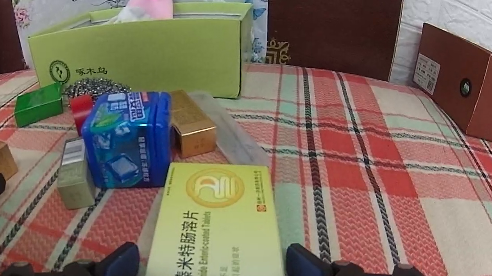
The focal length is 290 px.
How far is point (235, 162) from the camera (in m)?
0.223
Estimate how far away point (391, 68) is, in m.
0.378
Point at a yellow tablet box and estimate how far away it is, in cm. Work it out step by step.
Pixel: (217, 232)
Opposite edges: (151, 246), (281, 248)
Apparent size = √((281 - 151)² + (248 - 246)²) = 130 px
True size ≈ 6.0 cm
Distance from the camera = focal length · true size / apparent size = 290 · 6.0 / 130 = 13.4 cm
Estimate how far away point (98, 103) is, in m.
0.194
